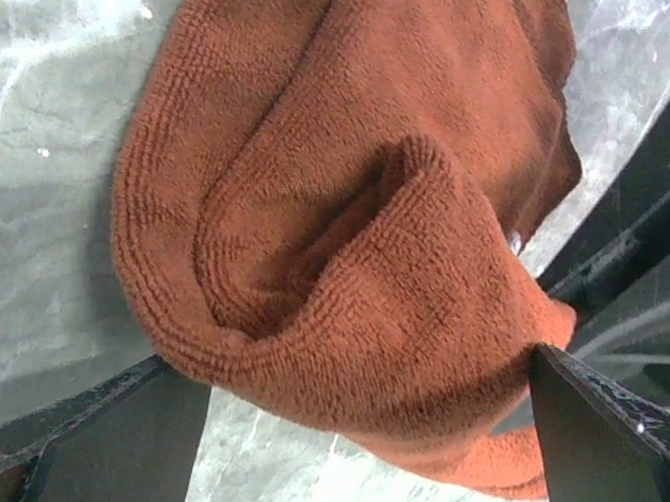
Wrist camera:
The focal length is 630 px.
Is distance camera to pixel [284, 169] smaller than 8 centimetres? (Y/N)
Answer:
N
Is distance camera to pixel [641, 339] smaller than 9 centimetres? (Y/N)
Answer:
N
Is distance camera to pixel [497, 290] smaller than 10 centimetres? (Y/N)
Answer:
N
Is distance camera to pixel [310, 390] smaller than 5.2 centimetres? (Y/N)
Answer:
N
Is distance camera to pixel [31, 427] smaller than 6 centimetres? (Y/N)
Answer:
N
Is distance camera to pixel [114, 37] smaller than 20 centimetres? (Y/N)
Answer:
Y
